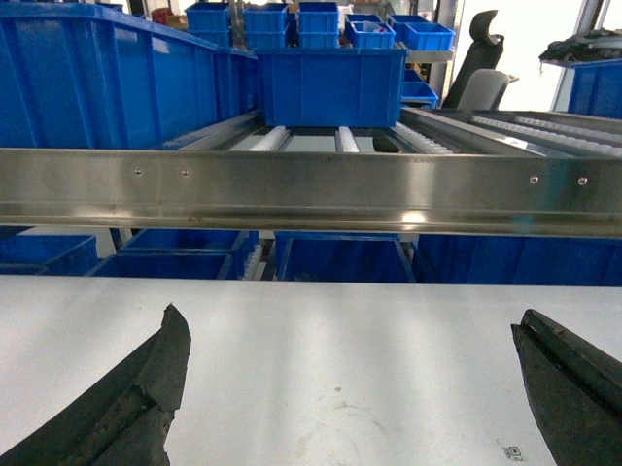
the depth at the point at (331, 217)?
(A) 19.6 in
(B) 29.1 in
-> A
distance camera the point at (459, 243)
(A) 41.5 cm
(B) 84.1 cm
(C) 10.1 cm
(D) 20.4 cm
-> B
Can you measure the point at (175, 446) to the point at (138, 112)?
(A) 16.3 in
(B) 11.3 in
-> A
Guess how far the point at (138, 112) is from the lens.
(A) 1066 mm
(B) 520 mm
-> B
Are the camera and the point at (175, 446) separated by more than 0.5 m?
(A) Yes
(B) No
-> B
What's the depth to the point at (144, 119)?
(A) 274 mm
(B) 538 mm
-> B
